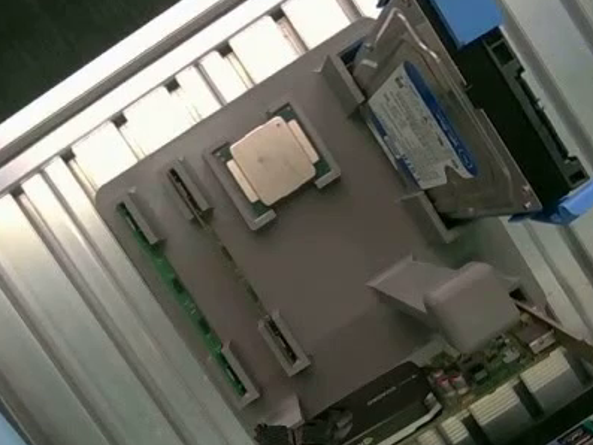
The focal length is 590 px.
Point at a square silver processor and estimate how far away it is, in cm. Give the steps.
Location: (274, 159)
Edge pixels: (239, 183), (306, 138)
Apparent size = sqrt((306 - 239)**2 + (183 - 138)**2) = 81 px
Physical size ~ 4.8 cm
Distance = focal length * physical size / apparent size = 590 * 4.8 / 81 = 35.0 cm
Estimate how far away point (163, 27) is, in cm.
36.8
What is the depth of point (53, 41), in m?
1.22
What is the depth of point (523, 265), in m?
0.38
